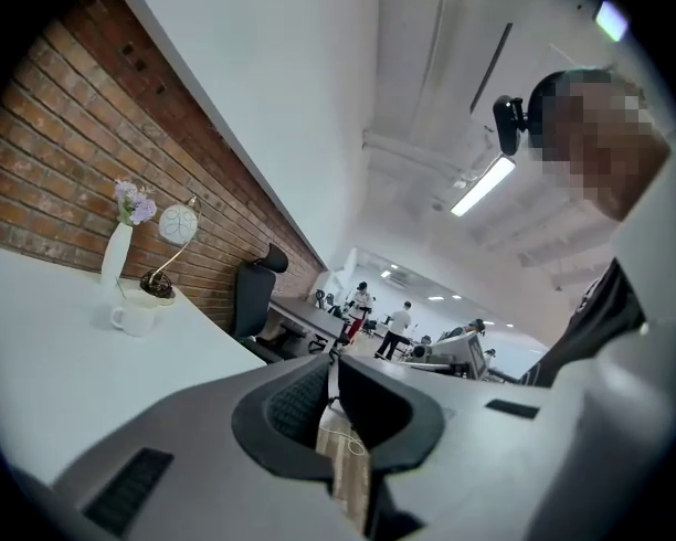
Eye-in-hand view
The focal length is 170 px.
Input: Depth ordering question: the point at (x=271, y=201) in front of the point at (x=280, y=347) relative to the camera?
Output: yes
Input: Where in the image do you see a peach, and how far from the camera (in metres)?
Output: There isn't a peach in this view.
Input: From this vantage point, how far off is the distant people seen at (x=400, y=326)? Tell me briefly.
Output: I'd estimate 3.95 m.
Input: Measure how far the point at (x=381, y=313) and the point at (x=392, y=183) are from each other. Tell me briefly.
Output: roughly 3.54 m
